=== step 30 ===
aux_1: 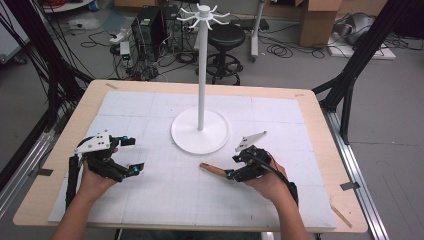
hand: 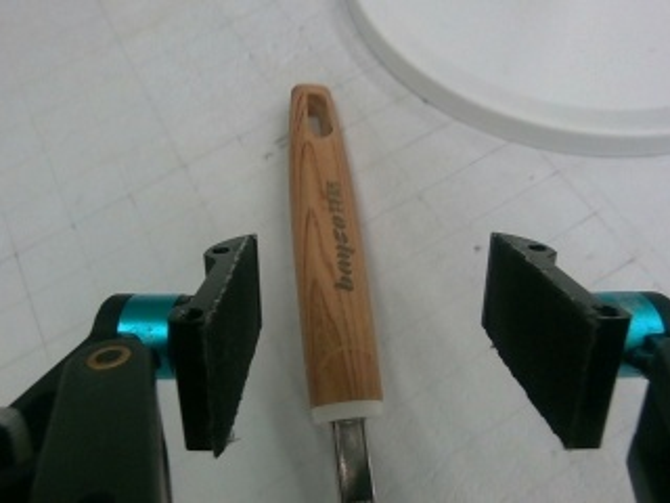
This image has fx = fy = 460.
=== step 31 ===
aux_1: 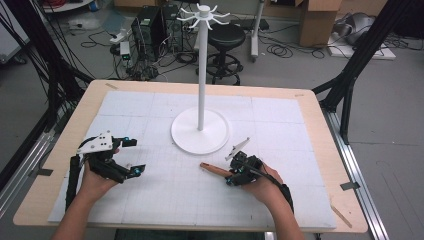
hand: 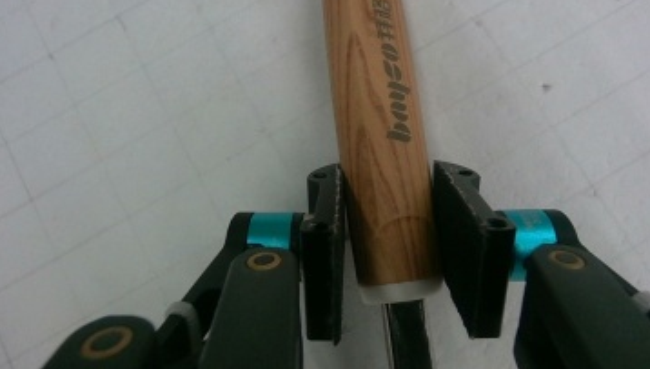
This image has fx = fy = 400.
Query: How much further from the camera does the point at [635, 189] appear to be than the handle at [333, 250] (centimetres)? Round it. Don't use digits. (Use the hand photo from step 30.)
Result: two centimetres
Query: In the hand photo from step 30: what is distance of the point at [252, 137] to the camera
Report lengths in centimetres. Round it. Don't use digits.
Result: eighteen centimetres
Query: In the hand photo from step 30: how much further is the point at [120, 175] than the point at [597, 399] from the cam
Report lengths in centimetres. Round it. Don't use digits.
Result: ten centimetres
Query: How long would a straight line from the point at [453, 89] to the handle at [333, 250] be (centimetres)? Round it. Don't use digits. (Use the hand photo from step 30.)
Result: eight centimetres
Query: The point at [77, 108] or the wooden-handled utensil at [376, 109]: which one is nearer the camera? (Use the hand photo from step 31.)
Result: the wooden-handled utensil at [376, 109]
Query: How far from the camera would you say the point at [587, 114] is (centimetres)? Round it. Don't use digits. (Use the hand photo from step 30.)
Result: sixteen centimetres
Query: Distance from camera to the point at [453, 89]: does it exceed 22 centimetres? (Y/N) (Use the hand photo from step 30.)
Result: N
